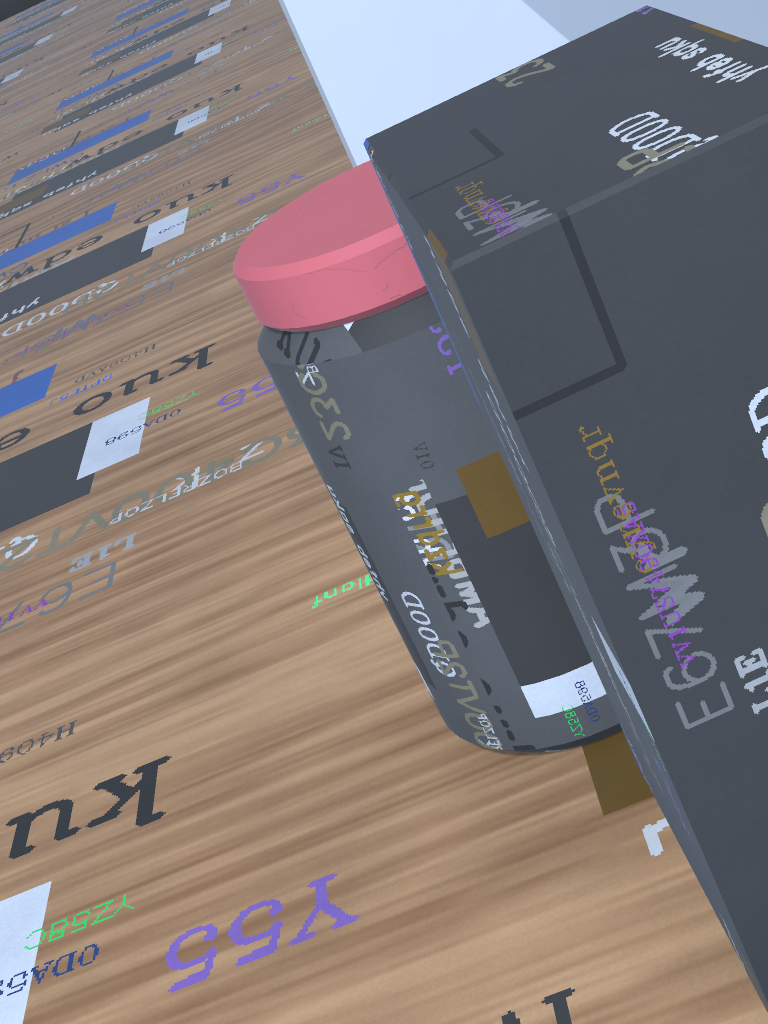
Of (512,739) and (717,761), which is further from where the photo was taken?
(512,739)

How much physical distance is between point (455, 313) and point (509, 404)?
32mm

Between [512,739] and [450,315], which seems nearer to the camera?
[450,315]

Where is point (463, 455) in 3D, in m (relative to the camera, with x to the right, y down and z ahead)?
(0.016, -0.011, 0.322)

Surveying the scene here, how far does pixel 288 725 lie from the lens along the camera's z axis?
422 mm

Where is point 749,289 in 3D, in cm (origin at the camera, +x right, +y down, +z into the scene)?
(4.8, -2.9, 20.7)

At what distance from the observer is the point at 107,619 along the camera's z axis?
529mm

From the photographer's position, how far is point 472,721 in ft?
1.188

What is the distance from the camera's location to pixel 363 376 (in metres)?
0.316

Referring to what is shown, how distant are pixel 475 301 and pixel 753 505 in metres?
0.050

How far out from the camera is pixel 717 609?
0.739 feet

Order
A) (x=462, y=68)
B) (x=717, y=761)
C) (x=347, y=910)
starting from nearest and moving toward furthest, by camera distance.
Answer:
(x=717, y=761) < (x=347, y=910) < (x=462, y=68)

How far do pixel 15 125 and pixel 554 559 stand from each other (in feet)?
5.330

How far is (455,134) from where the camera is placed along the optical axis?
0.257m

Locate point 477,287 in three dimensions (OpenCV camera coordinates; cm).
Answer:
(1.2, -2.9, 20.2)

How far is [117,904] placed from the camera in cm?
38.4

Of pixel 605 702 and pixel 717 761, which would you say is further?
pixel 605 702

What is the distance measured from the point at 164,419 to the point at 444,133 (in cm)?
43.6

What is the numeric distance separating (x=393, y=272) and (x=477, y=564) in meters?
0.066

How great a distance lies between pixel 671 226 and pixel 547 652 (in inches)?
6.13

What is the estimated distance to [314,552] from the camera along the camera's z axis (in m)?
0.507

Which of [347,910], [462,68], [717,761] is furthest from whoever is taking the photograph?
[462,68]

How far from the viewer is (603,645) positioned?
0.829ft
